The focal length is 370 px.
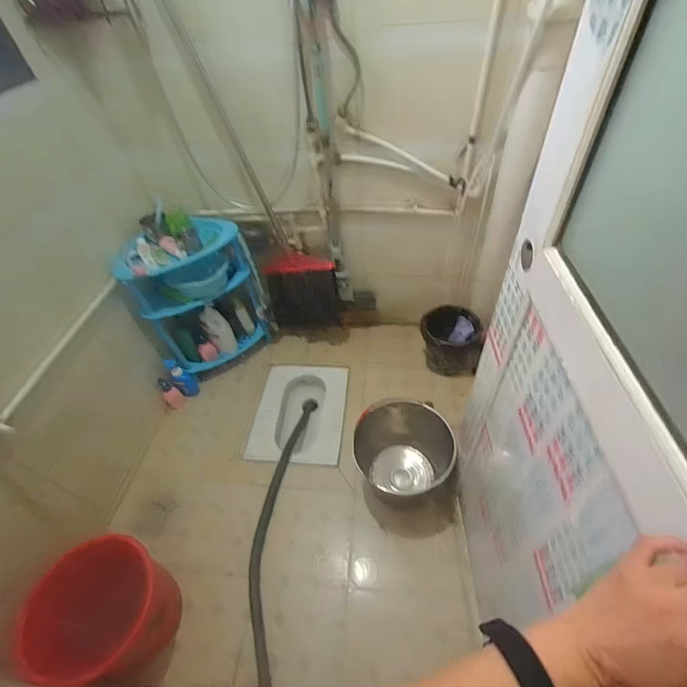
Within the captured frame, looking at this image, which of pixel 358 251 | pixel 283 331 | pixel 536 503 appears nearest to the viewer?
pixel 536 503

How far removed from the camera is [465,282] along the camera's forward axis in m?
1.589

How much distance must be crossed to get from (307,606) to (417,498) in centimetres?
49.2

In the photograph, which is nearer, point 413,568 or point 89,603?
point 89,603

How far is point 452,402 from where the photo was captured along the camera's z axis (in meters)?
1.690

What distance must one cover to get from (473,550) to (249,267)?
53.81 inches

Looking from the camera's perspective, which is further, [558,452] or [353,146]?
[353,146]

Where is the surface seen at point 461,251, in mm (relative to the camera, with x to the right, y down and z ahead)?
(486, -378, 1523)

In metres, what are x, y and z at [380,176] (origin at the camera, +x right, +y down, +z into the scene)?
(0.142, -0.636, 1.412)

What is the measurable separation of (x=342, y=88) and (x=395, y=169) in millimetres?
321

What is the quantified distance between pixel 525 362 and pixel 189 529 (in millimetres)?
1227

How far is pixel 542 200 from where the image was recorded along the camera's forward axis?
21.18 inches

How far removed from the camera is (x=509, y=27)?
104.0 centimetres

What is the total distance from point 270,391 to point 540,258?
1347mm

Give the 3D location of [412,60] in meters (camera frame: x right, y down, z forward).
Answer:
(0.215, -0.882, 1.157)

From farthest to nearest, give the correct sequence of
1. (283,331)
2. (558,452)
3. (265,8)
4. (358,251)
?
(283,331) → (358,251) → (265,8) → (558,452)

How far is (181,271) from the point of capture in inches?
60.28

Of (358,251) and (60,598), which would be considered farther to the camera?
(358,251)

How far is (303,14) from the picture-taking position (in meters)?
1.062

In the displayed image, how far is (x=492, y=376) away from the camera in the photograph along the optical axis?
807 millimetres

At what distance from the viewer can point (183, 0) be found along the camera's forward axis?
1089 mm

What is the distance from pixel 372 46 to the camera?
1137 millimetres

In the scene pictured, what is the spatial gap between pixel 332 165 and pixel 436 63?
0.454 meters
